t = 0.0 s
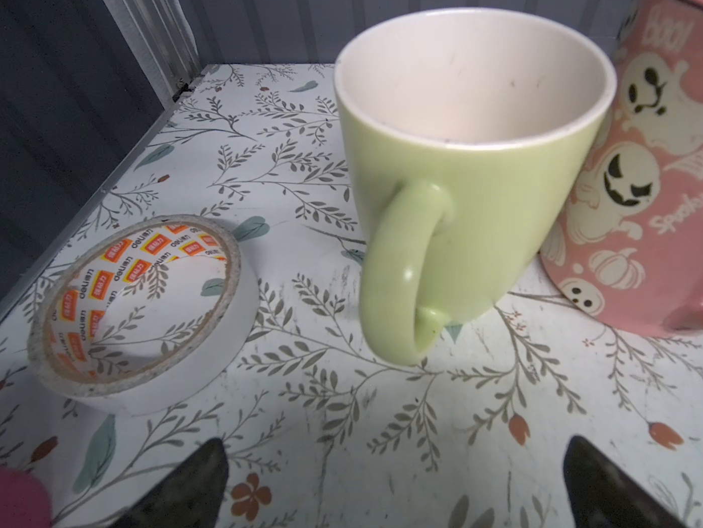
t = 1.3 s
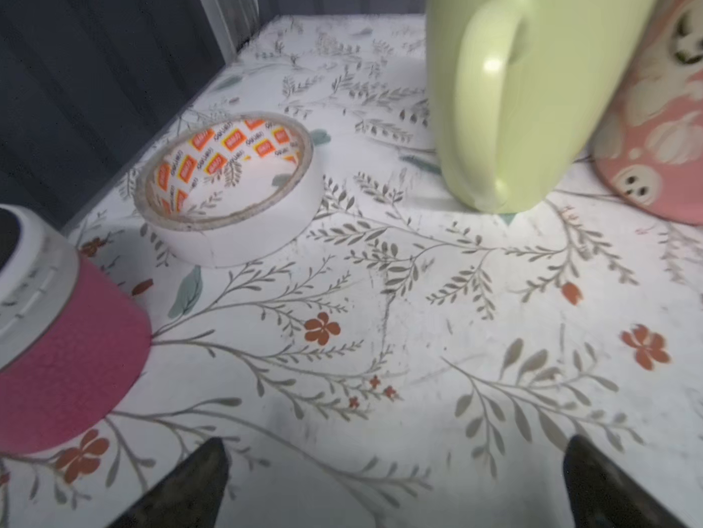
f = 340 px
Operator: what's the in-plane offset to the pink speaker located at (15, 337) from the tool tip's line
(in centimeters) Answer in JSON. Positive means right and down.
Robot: {"right_cm": -10.6, "down_cm": -2.8}
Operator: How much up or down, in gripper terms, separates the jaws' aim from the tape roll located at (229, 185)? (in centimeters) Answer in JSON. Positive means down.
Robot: {"down_cm": -3.6}
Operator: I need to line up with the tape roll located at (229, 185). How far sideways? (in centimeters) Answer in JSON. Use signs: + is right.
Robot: {"right_cm": -9.6}
